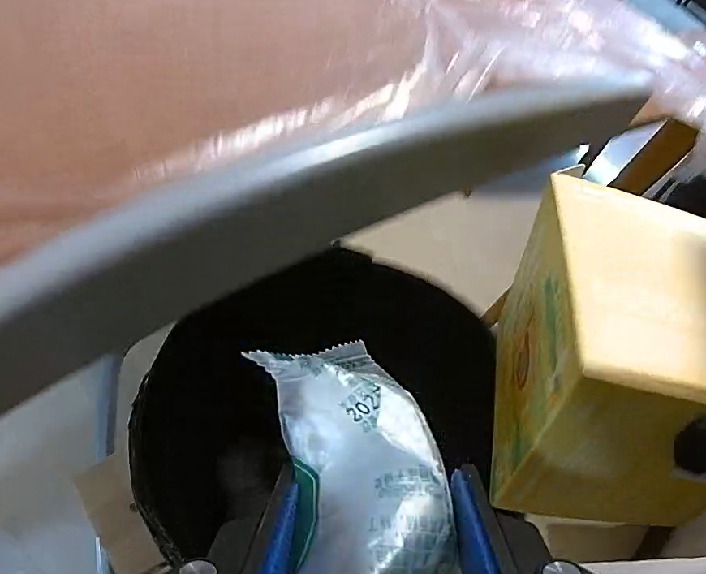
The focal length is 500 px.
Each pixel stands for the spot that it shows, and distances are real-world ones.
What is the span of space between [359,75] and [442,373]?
0.724 feet

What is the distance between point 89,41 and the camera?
162 mm

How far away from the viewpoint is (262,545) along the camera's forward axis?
7.9 centimetres

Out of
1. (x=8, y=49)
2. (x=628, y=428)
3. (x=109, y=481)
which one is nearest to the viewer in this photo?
(x=628, y=428)

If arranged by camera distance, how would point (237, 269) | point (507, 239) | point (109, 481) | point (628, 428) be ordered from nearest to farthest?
point (628, 428)
point (237, 269)
point (109, 481)
point (507, 239)

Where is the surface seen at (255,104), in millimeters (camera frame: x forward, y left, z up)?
(150, 31, 59)

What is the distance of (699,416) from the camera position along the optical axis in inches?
3.52

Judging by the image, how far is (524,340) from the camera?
139 millimetres

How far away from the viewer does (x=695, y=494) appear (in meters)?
0.108

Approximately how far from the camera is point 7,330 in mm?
81

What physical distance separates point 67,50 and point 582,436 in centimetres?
21.6

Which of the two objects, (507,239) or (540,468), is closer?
(540,468)

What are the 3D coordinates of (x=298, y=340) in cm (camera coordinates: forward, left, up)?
(33.1, 3.7, -3.5)

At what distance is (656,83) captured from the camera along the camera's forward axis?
236 millimetres

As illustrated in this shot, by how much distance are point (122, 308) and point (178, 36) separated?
124mm

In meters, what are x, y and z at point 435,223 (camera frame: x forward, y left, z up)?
(1.293, -0.214, 0.169)

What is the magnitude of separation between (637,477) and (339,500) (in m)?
0.078

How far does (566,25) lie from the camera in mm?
248

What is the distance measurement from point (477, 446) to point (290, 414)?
23.4 centimetres

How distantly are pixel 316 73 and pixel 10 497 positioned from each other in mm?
972

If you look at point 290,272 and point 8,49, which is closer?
point 8,49

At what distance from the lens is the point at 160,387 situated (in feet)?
0.843

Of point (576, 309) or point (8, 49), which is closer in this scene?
point (576, 309)
